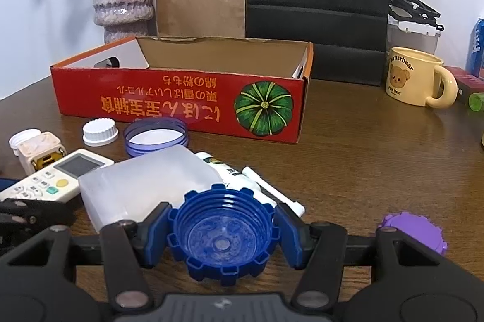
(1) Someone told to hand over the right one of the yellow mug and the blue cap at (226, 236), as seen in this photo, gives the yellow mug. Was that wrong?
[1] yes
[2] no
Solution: 2
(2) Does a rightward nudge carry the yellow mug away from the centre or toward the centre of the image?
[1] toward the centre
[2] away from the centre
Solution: 2
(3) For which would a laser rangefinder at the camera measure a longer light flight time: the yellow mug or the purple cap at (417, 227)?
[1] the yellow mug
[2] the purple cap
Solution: 1
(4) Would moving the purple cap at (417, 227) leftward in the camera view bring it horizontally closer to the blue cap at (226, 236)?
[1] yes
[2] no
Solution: 1
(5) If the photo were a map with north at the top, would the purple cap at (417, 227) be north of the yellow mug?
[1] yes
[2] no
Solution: 2
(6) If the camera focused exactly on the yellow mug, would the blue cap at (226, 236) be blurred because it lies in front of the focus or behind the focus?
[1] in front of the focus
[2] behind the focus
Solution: 1
